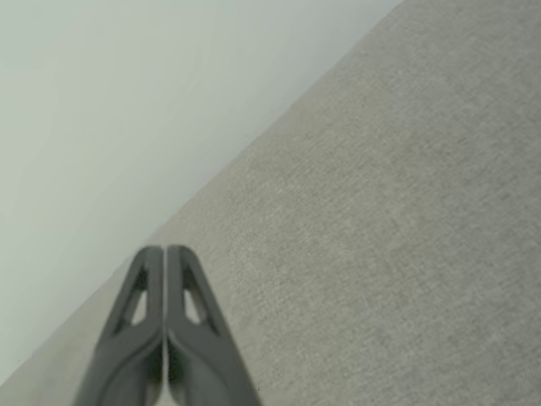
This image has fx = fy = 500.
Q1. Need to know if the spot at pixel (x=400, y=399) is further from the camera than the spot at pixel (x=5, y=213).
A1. no

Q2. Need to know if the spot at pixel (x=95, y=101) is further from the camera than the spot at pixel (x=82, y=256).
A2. no

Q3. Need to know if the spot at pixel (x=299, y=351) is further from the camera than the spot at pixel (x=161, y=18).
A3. no

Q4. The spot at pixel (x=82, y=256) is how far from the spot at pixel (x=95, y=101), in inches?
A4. 10.4 in

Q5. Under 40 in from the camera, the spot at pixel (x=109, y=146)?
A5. yes

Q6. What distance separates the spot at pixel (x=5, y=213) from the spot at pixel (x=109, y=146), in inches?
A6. 8.1 in

